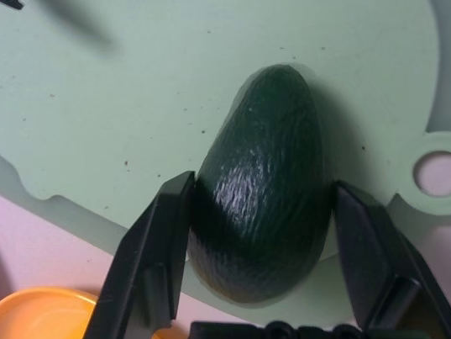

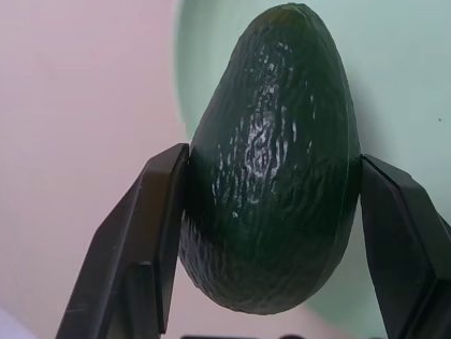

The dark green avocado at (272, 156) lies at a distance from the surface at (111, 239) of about 1.6 inches.
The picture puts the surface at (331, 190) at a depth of 4.1 inches.
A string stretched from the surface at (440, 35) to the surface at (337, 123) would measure 2.2 inches.
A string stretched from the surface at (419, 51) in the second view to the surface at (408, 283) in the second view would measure 3.2 inches.
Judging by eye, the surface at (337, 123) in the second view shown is 4.2 inches from the camera.
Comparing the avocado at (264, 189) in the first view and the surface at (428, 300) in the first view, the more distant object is the avocado at (264, 189) in the first view.
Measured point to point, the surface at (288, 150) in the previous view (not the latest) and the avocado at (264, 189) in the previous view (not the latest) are 0.6 inches apart.
